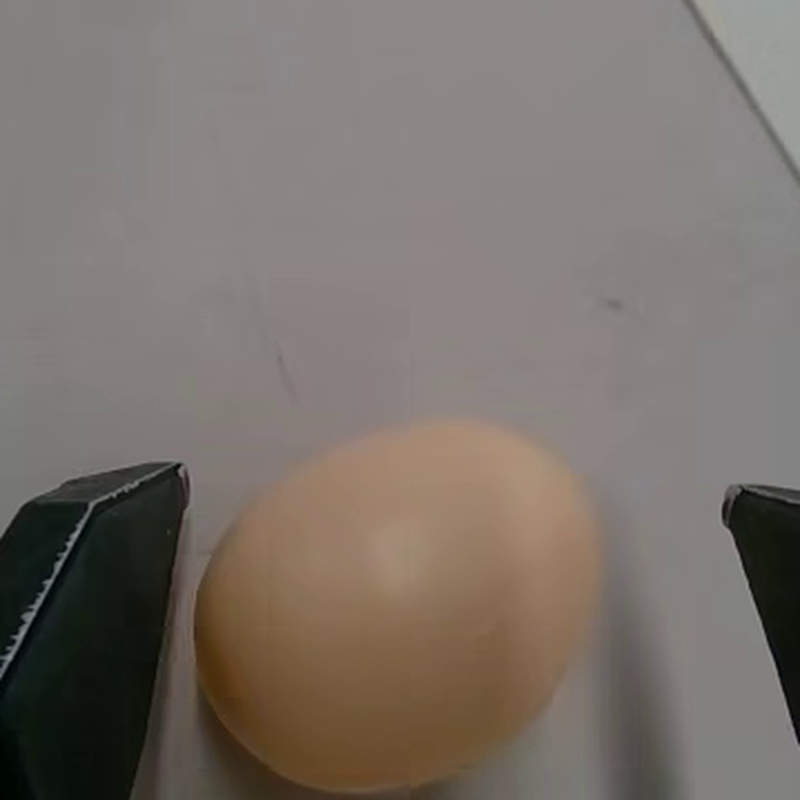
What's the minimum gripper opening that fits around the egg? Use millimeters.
approximately 49 millimetres
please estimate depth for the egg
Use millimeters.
approximately 86 millimetres
